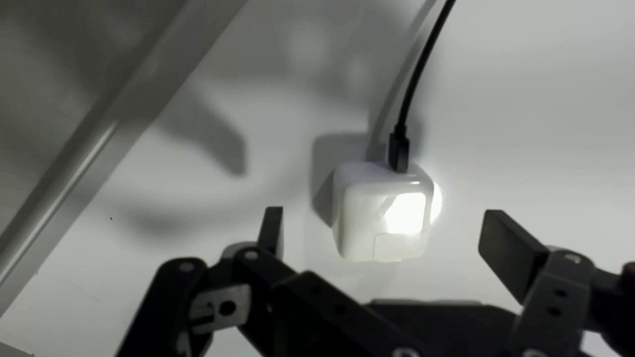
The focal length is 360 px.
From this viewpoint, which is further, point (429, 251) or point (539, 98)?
point (429, 251)

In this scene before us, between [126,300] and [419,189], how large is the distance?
178mm

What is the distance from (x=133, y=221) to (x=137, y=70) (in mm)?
78

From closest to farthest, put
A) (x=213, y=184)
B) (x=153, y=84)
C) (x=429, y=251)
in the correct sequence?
(x=153, y=84), (x=213, y=184), (x=429, y=251)

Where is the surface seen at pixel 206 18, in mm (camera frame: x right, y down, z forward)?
(-50, -72, 161)

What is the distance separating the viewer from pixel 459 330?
0.09 metres

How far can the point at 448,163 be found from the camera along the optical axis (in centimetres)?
19.8

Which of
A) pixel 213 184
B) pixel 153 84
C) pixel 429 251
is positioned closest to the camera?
pixel 153 84

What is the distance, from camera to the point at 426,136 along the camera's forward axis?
0.19 m

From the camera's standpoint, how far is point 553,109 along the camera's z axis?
7.53 inches

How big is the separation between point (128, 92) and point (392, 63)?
12.6 cm

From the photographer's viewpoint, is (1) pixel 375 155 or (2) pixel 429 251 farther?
(2) pixel 429 251

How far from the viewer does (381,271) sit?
222mm

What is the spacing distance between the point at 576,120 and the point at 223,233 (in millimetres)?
201

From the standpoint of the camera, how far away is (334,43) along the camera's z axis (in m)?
0.17

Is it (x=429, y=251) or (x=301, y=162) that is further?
(x=429, y=251)

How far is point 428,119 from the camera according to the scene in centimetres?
18.7

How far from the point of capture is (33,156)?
0.599 ft

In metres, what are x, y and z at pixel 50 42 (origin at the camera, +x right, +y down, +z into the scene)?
(-0.122, -0.062, 0.165)

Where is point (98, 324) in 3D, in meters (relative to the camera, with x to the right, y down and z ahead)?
(-0.132, 0.086, 0.217)

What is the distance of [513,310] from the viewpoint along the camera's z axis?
245 millimetres

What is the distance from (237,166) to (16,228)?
12.3 cm

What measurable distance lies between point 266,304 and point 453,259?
158mm
